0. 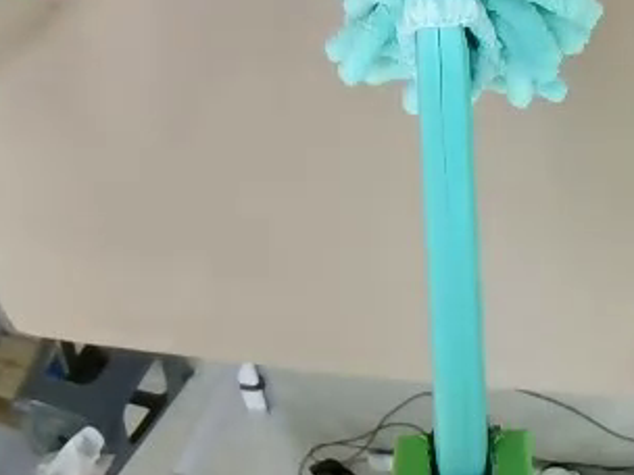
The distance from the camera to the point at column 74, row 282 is 63.9cm.
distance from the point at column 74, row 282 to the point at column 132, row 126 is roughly 18.2cm
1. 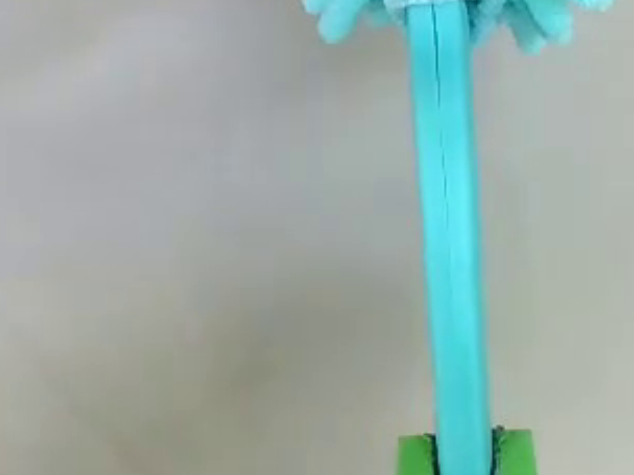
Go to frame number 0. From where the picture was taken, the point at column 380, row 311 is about 56.4cm away.
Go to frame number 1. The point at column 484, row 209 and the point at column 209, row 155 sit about 14.2cm from each other.
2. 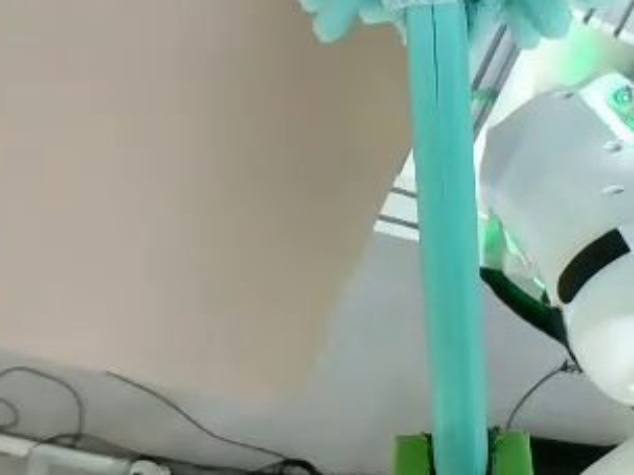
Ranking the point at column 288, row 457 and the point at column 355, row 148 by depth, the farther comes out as the point at column 288, row 457.
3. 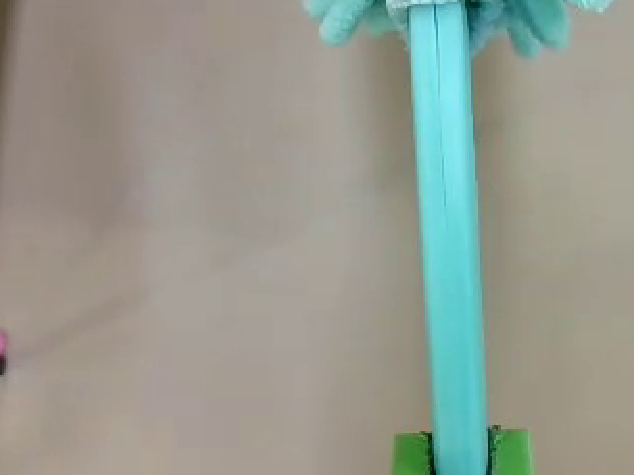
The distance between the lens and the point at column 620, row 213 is 39.8cm.
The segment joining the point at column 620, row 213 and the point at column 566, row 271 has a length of 4.5cm.
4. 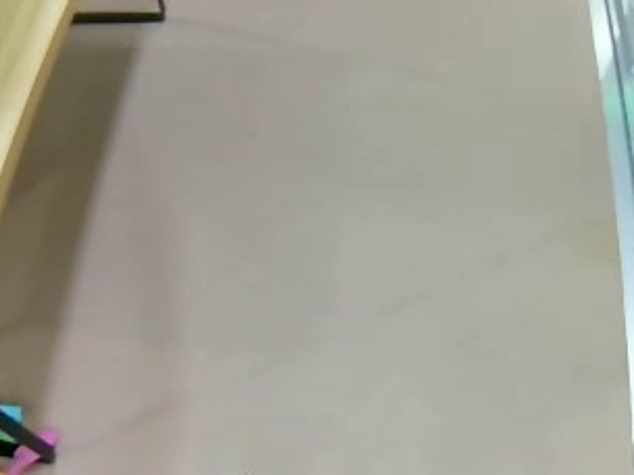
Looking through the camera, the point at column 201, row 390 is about 50.6cm away.
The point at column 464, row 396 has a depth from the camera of 49.6cm.
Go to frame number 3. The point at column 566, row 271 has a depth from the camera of 40.2cm.
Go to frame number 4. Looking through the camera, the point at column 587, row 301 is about 52.5cm away.
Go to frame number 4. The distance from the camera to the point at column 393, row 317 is 52.6cm.
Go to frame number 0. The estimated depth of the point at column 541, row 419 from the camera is 184.3cm.
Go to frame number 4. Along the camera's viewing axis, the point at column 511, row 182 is 57.6cm out.
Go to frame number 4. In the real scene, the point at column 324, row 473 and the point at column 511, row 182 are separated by 26.6cm, point to point.
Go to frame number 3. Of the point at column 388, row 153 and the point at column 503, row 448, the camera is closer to the point at column 503, row 448.
